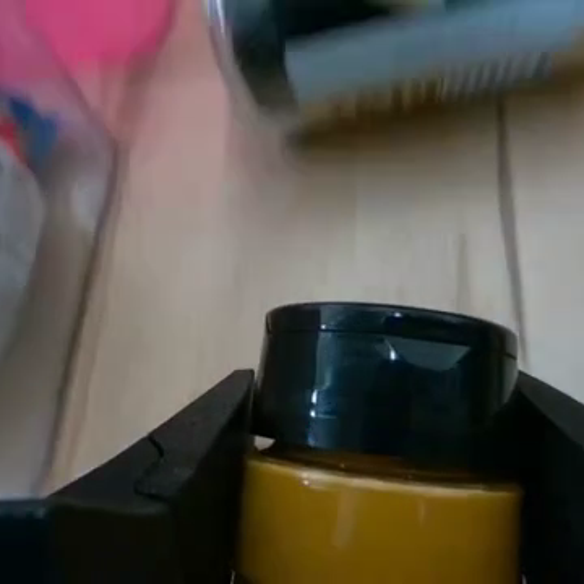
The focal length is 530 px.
Edge to edge, how wide is the black lid at [385, 380]? Answer: 2.1 cm.
How long is the black lid at [385, 380], as best you can tell? Answer: 3.9 cm.
the depth at the jar at [382, 497]? Answer: 6.7 cm.
